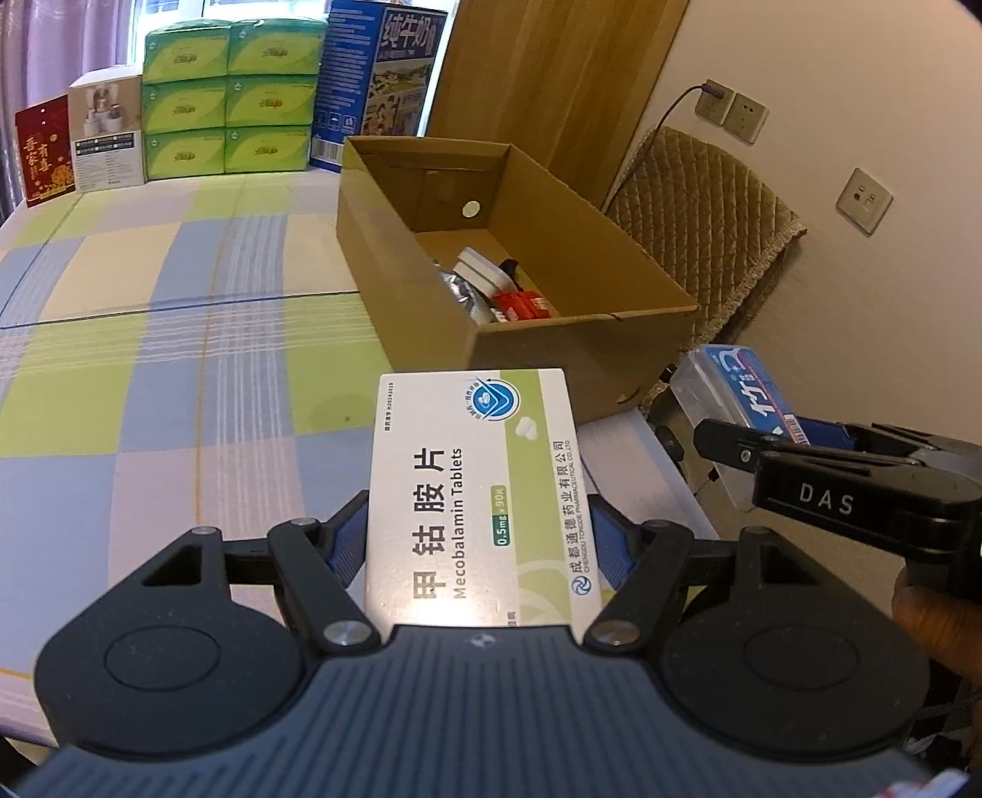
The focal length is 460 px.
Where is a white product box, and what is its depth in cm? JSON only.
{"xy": [479, 511], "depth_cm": 13.4}
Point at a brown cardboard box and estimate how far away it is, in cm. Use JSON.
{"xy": [625, 320], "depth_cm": 29.9}
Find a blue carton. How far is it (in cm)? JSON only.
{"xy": [380, 48], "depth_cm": 49.4}
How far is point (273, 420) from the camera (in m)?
0.324
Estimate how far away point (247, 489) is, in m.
0.279
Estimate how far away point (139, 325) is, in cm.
34.4
